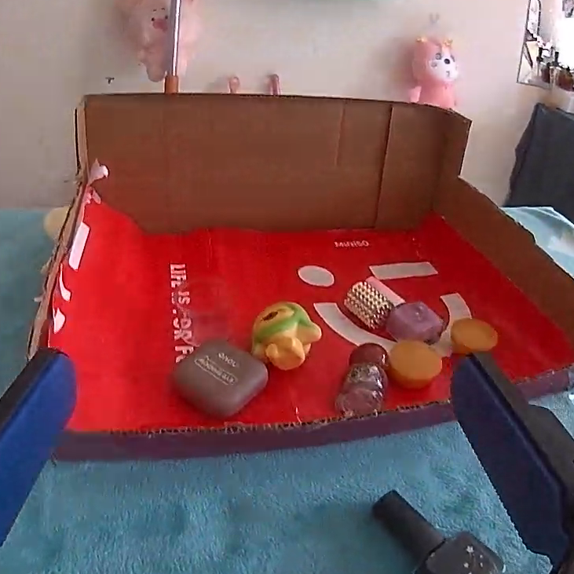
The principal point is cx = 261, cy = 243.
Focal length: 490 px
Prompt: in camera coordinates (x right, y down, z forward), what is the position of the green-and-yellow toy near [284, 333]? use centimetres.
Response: 1.5, 7.0, 29.2

